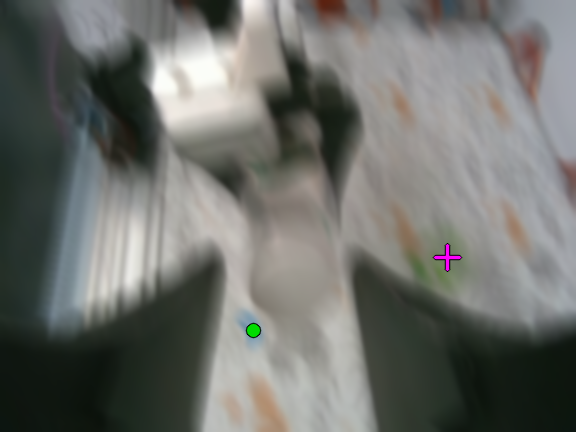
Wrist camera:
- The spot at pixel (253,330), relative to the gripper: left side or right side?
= left
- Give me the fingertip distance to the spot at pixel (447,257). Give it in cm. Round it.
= 35
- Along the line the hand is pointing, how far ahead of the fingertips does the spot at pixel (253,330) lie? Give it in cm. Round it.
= 10
